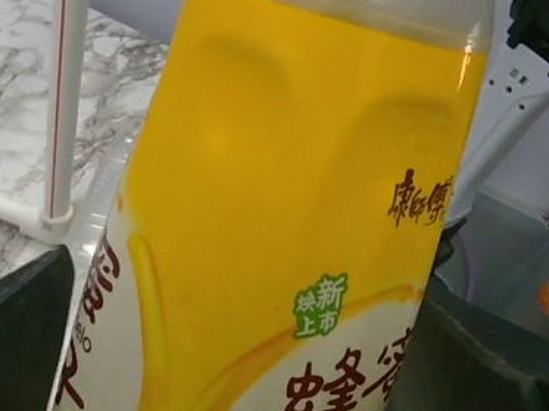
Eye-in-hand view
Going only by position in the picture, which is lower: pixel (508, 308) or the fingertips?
pixel (508, 308)
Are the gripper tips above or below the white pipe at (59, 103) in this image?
below
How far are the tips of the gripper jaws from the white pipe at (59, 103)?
36.7 centimeters
